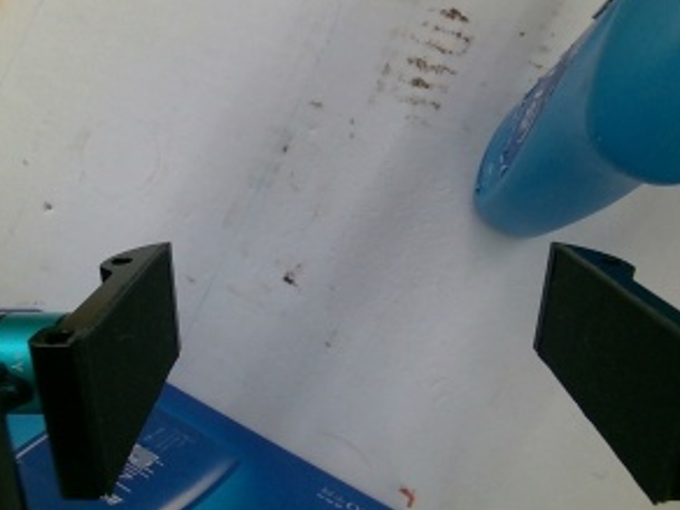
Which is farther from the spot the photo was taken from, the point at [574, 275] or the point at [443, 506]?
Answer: The point at [443, 506] is farther.
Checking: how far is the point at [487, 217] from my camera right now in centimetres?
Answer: About 27.6 cm from the camera.
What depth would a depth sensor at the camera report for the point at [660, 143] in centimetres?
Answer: It's 13.6 cm away.
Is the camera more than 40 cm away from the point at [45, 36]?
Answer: Nope
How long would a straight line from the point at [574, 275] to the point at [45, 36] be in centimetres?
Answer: approx 34.1 cm
